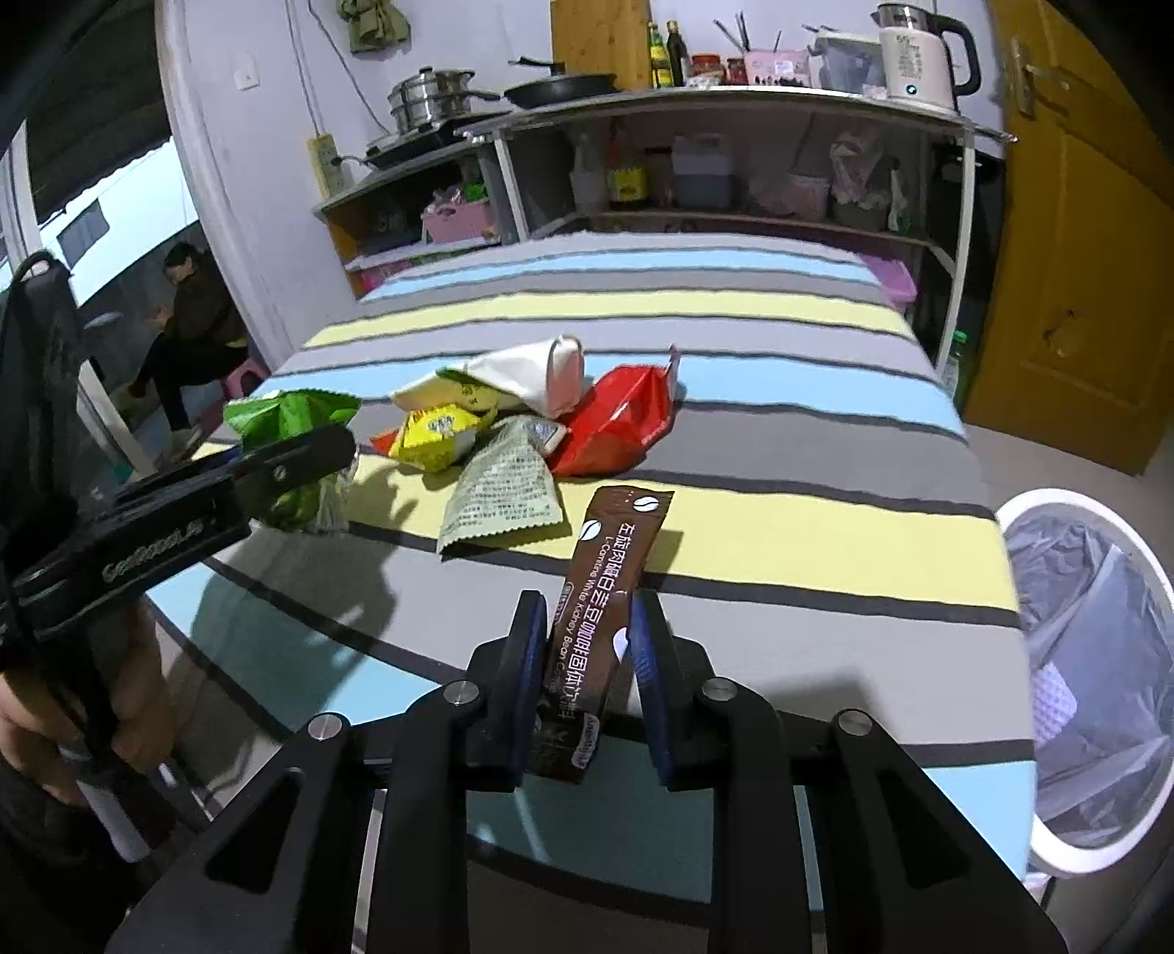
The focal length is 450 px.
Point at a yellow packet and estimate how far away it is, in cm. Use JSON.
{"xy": [434, 439], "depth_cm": 19.5}
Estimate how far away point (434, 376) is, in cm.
19.8
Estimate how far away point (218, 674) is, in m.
0.147
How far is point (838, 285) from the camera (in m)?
0.295
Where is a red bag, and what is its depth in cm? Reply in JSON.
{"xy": [625, 412], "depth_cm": 18.8}
